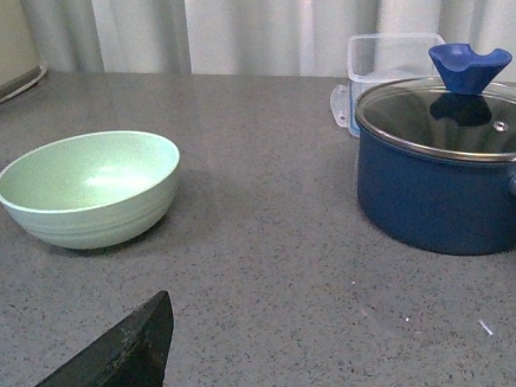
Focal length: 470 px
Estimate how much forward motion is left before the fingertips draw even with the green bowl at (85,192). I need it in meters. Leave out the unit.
0.293

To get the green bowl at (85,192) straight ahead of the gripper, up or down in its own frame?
down

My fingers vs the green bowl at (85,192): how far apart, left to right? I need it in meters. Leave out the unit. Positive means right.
-0.220

